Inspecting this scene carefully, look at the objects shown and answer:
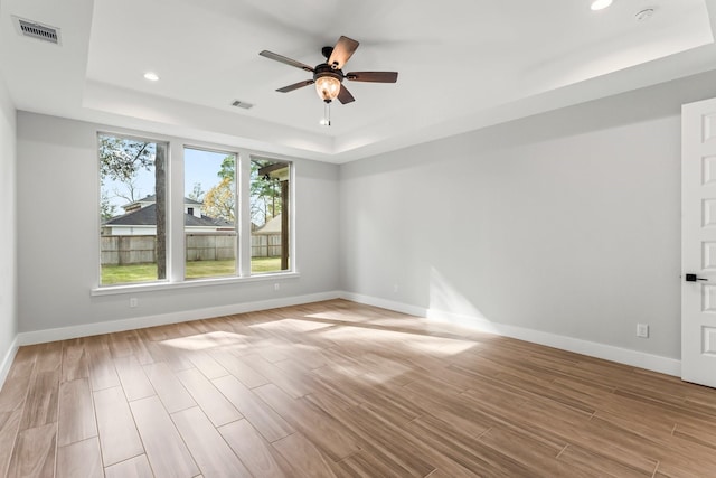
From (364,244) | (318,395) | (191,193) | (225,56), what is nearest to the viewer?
(318,395)

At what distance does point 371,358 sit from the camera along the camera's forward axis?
349cm

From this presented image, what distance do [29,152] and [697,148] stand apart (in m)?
6.75

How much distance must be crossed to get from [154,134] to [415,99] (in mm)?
3613

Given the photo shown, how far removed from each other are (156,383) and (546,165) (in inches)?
179

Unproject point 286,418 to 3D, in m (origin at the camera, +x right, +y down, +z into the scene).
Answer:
(-0.50, 1.26, 2.35)

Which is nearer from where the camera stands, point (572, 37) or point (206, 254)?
point (572, 37)

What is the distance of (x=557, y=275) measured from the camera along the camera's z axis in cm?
378

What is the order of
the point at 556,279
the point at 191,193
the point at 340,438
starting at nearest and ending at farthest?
the point at 340,438 → the point at 556,279 → the point at 191,193

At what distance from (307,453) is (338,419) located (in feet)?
1.34

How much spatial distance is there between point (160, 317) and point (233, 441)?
3286mm

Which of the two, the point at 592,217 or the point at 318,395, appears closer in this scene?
the point at 318,395

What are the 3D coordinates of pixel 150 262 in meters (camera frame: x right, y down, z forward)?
(-2.97, 0.34, 4.79)

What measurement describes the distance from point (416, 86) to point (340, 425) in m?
3.52

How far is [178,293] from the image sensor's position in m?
4.86

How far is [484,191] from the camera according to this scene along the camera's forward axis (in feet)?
14.6

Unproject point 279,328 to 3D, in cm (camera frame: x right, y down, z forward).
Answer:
(-108, 122, 458)

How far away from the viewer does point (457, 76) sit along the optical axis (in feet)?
12.0

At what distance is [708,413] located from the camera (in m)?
2.39

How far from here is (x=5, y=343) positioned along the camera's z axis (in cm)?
308

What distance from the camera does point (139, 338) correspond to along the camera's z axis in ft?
13.4

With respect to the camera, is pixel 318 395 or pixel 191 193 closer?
pixel 318 395

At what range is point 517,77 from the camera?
349 cm
